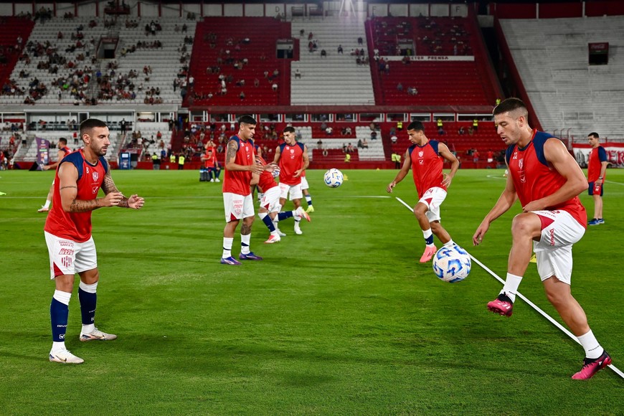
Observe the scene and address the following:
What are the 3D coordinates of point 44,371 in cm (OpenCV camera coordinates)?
(-224, 138, 520)

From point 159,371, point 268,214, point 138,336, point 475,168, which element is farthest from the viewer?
point 475,168

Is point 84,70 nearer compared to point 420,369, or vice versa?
point 420,369

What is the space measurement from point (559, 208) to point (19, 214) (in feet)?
55.0

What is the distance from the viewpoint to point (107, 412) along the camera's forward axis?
434 cm

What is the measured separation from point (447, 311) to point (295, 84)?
58920mm

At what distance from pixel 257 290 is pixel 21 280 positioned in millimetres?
3548

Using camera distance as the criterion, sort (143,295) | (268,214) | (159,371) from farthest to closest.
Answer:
(268,214), (143,295), (159,371)

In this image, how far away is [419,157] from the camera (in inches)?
419

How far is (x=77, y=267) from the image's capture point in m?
5.81

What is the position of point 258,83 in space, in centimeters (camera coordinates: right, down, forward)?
(-555, -1293, 6425)

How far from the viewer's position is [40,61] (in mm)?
65188

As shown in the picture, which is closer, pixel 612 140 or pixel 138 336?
pixel 138 336

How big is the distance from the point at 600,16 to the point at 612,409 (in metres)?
76.0

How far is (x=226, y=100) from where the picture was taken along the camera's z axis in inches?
2435

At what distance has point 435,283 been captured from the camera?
866 centimetres

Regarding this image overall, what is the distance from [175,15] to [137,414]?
73592 millimetres

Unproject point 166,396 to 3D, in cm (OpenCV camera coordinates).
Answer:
(-109, 141, 462)

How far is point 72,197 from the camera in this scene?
542 cm

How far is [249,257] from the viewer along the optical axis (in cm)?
1068

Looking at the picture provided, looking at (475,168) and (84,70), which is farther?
(84,70)

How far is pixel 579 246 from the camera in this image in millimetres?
12000

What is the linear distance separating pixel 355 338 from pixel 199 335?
1569 millimetres
